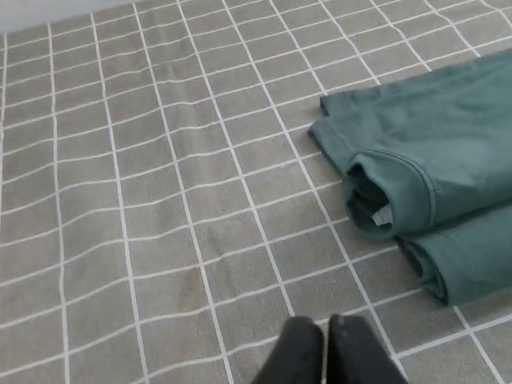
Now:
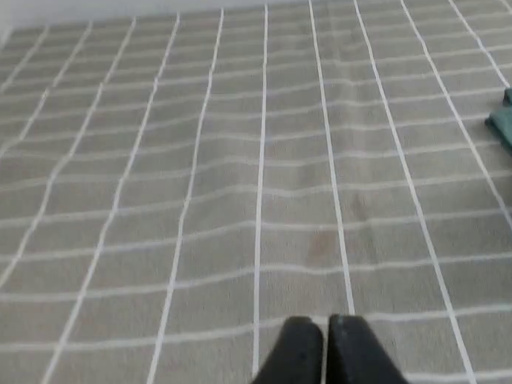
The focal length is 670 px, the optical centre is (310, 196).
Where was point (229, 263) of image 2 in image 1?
[113, 321]
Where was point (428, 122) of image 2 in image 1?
[261, 139]
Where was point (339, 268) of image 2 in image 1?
[206, 307]
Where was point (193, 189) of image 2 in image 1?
[65, 249]
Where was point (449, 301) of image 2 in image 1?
hidden
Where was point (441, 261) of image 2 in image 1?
[286, 283]
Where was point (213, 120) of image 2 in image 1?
[67, 165]
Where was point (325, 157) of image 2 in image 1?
[178, 192]
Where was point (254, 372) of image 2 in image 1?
out of view
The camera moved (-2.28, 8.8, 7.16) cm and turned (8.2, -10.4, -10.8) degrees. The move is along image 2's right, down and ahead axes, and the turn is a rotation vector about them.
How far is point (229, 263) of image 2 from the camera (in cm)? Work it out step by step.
Same point in image 1: (113, 321)
Lens distortion: small
Without the rotation = (113, 321) rotated by (-8.2, 10.4, 10.8) degrees = (206, 388)
Shift in y = 388 − 263 = 125 px
Pixels from centre = 388 − 196 = 192 px
Depth = (focal length × move down − pixels from centre × move ahead) ÷ shift = (670 × 8.8 − 192 × 7.16) ÷ 125 = (5896 − 1374.72) ÷ 125 = 4521.28 ÷ 125 = 36.2 cm
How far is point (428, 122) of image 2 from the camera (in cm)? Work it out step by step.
Same point in image 1: (261, 139)
Lens distortion: small
Without the rotation = (261, 139) rotated by (-8.2, 10.4, 10.8) degrees = (385, 238)
Shift in y = 238 − 122 = 116 px
Pixels from centre = 238 − 196 = 42 px
Depth = (focal length × move down − pixels from centre × move ahead) ÷ shift = (670 × 8.8 − 42 × 7.16) ÷ 116 = (5896 − 300.72) ÷ 116 = 5595.28 ÷ 116 = 48.2 cm
